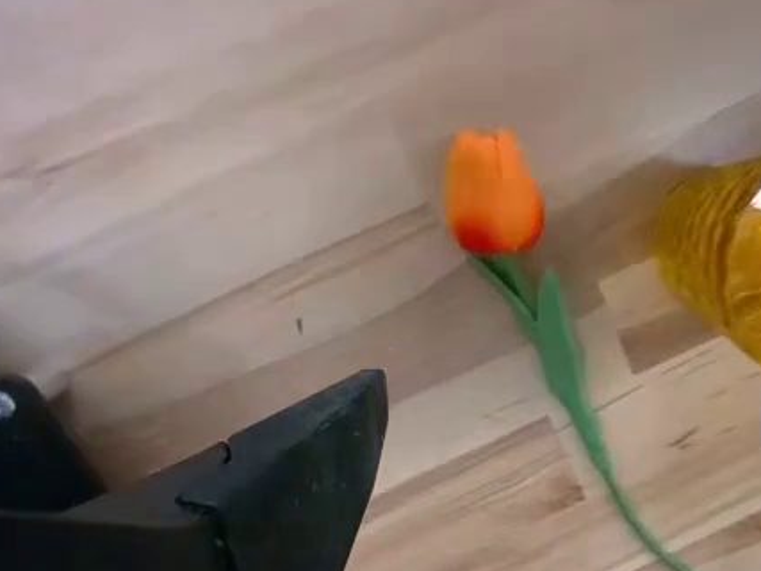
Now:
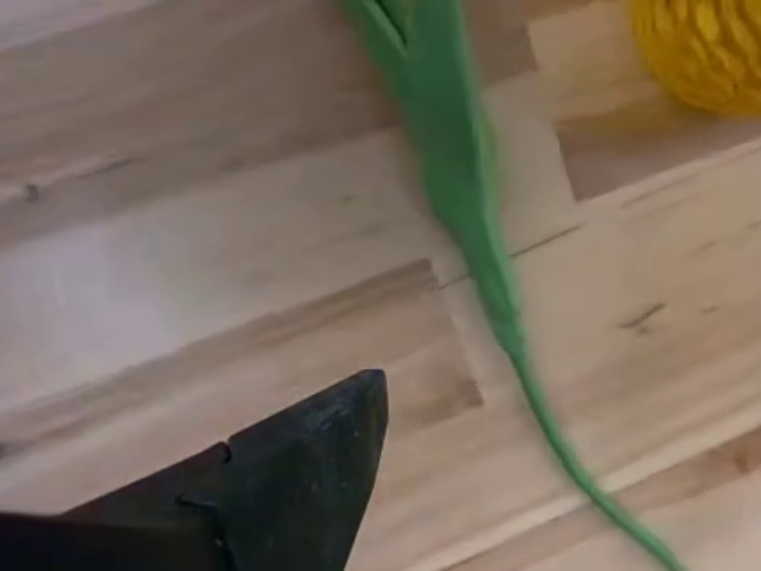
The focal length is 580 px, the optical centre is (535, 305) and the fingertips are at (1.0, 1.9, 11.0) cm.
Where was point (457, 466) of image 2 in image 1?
[571, 538]
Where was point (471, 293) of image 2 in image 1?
[574, 433]
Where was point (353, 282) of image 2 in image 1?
[508, 432]
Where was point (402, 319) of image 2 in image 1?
[535, 451]
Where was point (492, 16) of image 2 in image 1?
[578, 279]
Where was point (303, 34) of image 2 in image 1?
[475, 308]
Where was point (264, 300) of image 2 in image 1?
[459, 446]
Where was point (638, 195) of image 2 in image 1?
[674, 365]
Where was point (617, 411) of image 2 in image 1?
[671, 498]
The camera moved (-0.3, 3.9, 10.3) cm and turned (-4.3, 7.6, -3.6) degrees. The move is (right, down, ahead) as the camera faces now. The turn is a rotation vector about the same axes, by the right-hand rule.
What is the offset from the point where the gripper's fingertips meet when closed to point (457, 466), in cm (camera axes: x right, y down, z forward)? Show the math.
Same point in image 1: (571, 538)
Lens distortion: small
With the camera's turn undone = (571, 538) rotated by (4.3, -7.6, 3.6) degrees = (481, 489)
Parallax in x = 481 - 457 = 24 px
Pixels from centre = 481 - 535 = -54 px
Depth = (focal length * move right - pixels from centre * move ahead) / parallax = (580 * (-0.3) - (-54) * 10.3) / 24 = (-174 - (-556.2)) / 24 = 382.2 / 24 = 15.9 cm
Right of the camera = (x - centre x) * depth / focal length = (457 - 535) * 15.9 / 580 = -2.1 cm
Down from the camera = (y - centre y) * depth / focal length = (466 - 305) * 15.9 / 580 = 4.4 cm
From the fingertips = (right, down, depth) - fingertips = (-2.1, 4.4, 15.9) - (1.0, 1.9, 11.0) = (-3.1, 2.5, 4.9) cm
Between the fingers? no
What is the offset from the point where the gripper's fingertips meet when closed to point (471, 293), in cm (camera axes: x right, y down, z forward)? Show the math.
Same point in image 1: (574, 433)
Lens distortion: small
With the camera's turn undone = (574, 433) rotated by (4.3, -7.6, 3.6) degrees = (490, 388)
Parallax in y = 388 - 293 = 95 px
Pixels from centre = 388 - 305 = 83 px
Depth = (focal length * move down - pixels from centre * move ahead) / parallax = (580 * 3.9 - 83 * 10.3) / 95 = (2262 - 854.9) / 95 = 1407.1 / 95 = 14.8 cm
Right of the camera = (x - centre x) * depth / focal length = (471 - 535) * 14.8 / 580 = -1.6 cm
Down from the camera = (y - centre y) * depth / focal length = (293 - 305) * 14.8 / 580 = -0.3 cm
From the fingertips = (right, down, depth) - fingertips = (-1.6, -0.3, 14.8) - (1.0, 1.9, 11.0) = (-2.6, -2.2, 3.8) cm
Between the fingers? no
